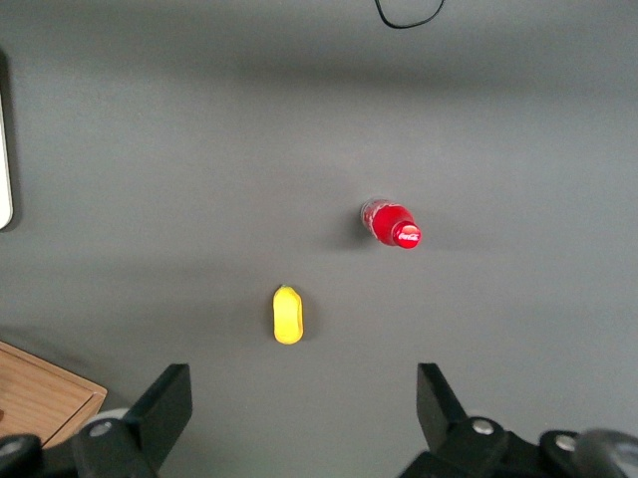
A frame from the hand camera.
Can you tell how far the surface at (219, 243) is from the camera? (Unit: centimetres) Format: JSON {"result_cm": 59.2}
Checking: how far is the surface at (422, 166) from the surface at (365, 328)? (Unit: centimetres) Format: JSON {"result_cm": 26.7}
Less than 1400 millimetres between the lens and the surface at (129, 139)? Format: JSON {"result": true}
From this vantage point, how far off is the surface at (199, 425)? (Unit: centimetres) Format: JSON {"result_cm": 65.9}
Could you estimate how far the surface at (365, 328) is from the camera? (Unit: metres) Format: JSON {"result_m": 0.631}
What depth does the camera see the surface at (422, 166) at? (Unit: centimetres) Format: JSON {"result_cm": 58.8}
